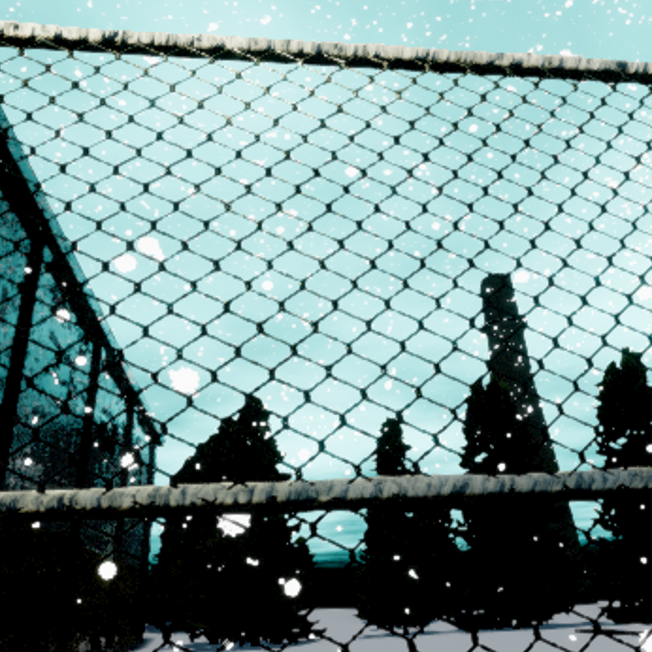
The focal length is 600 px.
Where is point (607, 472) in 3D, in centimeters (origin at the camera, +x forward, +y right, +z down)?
(162, 78, 40)

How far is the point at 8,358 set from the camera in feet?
71.5

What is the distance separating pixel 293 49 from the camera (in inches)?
87.5

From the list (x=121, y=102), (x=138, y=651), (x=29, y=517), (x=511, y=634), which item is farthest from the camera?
(x=138, y=651)

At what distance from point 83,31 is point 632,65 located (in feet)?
6.64

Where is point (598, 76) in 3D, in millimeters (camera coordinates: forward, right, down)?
(2328, 1058, -962)

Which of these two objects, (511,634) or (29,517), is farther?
(511,634)

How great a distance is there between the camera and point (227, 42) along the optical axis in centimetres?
221

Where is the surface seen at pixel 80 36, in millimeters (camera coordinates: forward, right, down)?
(2134, -841, -990)

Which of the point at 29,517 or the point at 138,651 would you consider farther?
the point at 138,651

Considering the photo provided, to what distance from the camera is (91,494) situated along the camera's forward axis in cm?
147

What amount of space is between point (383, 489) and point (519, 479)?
37 centimetres

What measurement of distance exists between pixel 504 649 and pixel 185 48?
62.3 ft

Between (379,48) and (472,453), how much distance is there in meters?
33.9

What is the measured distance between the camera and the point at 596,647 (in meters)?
15.7

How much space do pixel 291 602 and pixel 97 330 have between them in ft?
65.9

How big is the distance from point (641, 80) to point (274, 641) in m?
39.9

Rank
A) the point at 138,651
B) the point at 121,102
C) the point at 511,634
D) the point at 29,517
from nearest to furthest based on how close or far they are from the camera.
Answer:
the point at 29,517 < the point at 121,102 < the point at 511,634 < the point at 138,651

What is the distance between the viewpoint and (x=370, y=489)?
1.52 m

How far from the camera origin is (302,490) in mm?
1507

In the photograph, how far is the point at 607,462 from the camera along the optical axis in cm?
2907

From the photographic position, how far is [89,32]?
214 centimetres
